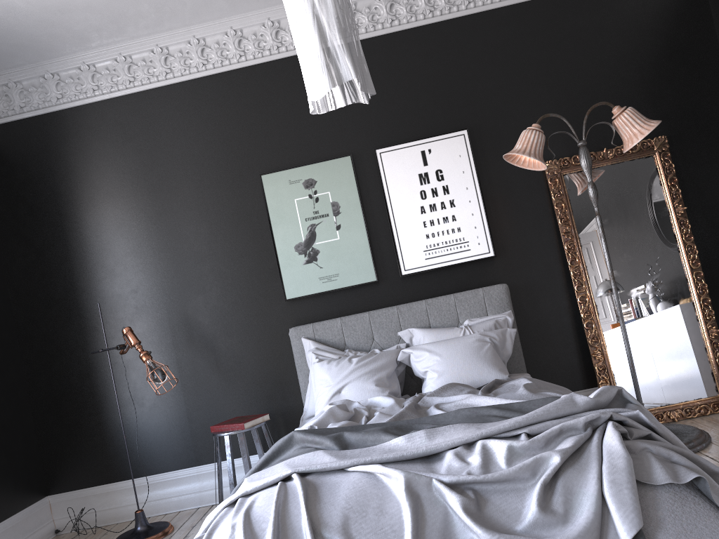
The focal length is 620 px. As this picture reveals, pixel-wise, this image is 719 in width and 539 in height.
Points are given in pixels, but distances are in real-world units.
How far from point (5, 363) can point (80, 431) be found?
82 cm

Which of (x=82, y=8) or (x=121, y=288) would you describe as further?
(x=121, y=288)

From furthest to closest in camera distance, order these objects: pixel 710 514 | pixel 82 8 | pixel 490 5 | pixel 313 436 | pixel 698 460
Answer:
pixel 490 5
pixel 82 8
pixel 313 436
pixel 698 460
pixel 710 514

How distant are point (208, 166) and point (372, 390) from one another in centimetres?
238

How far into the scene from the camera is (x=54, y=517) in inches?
206

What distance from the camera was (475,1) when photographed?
5.10 meters

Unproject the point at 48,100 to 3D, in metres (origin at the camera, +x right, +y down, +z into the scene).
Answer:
(-2.63, -1.54, 5.28)

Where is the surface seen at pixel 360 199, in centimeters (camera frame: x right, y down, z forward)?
(1, -67, 510)

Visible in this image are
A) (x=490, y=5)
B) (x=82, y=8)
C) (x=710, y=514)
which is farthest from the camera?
(x=490, y=5)

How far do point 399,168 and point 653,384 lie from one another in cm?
261

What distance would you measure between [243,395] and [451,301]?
1.88m

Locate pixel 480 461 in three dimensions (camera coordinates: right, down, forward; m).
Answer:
(0.49, 0.73, 2.52)

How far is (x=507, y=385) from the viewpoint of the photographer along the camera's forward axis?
3845mm

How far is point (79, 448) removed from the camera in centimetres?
525

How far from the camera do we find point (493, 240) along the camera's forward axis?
5.08 meters

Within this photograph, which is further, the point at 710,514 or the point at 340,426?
the point at 340,426

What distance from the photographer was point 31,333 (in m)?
5.30

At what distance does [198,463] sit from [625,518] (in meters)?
3.83

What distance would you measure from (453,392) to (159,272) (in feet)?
9.07

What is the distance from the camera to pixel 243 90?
5.23m

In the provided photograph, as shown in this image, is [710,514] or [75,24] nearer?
[710,514]

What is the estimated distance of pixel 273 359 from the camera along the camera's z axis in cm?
517

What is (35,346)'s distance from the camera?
5.29 metres
